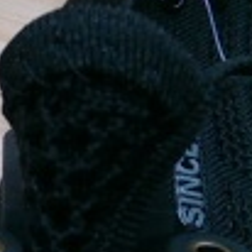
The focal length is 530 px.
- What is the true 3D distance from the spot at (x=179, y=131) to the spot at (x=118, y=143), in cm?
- 0.9 centimetres.
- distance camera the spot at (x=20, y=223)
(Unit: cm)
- 8.4 centimetres.
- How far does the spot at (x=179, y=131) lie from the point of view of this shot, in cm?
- 8.2 centimetres.
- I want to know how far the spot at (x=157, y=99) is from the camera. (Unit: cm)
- 8.0 centimetres.
